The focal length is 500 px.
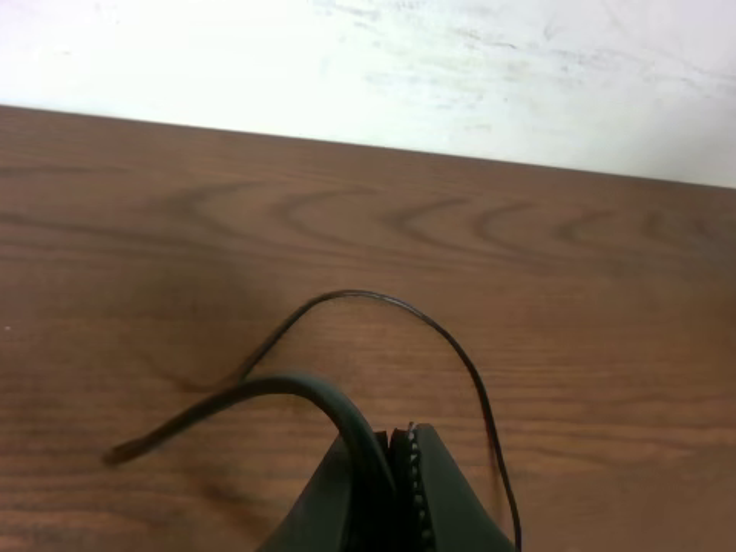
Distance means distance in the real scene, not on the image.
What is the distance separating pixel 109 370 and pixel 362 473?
32.1 centimetres

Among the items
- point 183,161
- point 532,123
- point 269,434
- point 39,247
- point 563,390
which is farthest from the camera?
point 532,123

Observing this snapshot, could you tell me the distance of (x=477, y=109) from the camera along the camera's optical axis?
1.720 ft

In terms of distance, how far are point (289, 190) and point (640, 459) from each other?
0.396m

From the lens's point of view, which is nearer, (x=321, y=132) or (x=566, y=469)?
(x=566, y=469)

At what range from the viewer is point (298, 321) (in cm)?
40.5

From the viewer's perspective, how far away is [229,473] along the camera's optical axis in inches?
13.01

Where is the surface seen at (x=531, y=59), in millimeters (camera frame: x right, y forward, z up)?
(161, 481, 213)

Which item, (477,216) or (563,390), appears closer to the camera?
(563,390)

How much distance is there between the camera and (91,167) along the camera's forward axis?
435 millimetres

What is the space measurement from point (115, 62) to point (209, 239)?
0.562 ft

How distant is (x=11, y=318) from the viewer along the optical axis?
1.148 ft

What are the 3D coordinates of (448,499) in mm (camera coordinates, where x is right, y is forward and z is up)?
(11, 66, -30)

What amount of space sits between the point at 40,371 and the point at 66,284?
0.225 feet

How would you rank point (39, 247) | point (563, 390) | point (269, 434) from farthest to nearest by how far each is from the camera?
point (563, 390), point (39, 247), point (269, 434)

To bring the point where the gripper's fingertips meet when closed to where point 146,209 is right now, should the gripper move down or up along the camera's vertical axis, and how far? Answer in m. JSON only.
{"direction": "up", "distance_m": 0.090}

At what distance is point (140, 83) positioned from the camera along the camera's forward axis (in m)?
0.448

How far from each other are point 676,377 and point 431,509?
1.692ft

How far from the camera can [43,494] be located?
0.980ft

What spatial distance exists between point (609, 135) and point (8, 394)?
2.061 ft

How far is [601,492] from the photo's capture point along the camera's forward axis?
1.282ft

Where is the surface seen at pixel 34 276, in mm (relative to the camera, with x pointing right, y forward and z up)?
(-242, 369, -1)

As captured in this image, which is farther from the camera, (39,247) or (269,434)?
(39,247)

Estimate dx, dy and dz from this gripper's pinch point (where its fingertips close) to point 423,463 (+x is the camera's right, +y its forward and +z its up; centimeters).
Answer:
(0.5, -1.9, 0.5)

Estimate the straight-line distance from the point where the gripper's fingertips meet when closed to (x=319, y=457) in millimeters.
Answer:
275

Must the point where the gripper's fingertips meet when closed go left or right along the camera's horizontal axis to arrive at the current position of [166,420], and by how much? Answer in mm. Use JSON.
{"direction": "left", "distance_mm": 138}

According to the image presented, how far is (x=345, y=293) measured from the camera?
0.432 metres
